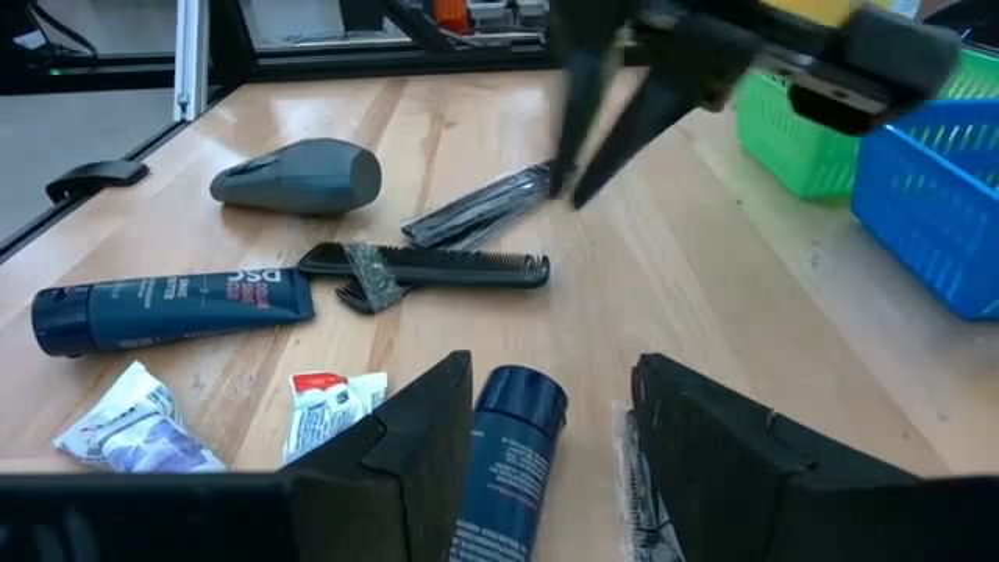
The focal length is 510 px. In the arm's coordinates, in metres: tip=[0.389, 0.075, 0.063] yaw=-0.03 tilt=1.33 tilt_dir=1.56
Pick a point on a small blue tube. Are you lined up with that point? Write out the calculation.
Small blue tube: pixel (508, 450)
Spot straight below the gripper: (556, 540)
Offset right in the picture ≈ -0.012 m
Offset up in the picture ≈ 0.012 m
Picture right, in the arm's axes = (cos(yaw), sin(yaw)) = (cos(-0.03), sin(-0.03)) = (1.000, -0.030)
Picture up, in the arm's axes = (-sin(yaw), cos(yaw)) = (0.030, 1.000)
Move = offset right · picture right + offset up · picture up = -0.012 · (1.000, -0.030) + 0.012 · (0.030, 1.000) = (-0.012, 0.012) m
New position = tip + move = (0.389, 0.075) + (-0.012, 0.012) = (0.377, 0.087) m
Distance to move = √((-0.012)² + 0.012²) = 0.017 m
Lined up (within 0.02 m)? 0.017 < 0.02, so yes
